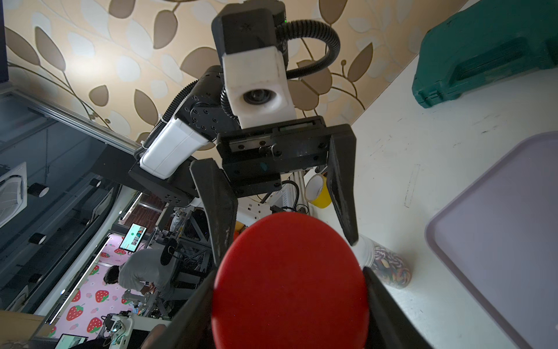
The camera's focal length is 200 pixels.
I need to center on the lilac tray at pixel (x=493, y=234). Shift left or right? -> right
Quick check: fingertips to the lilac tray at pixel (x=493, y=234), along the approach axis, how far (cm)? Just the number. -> 14.4
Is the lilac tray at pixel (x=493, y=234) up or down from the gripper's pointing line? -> down
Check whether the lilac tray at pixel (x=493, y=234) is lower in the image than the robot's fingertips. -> no
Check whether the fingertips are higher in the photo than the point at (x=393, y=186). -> no
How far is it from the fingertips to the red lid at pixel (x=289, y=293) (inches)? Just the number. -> 0.3
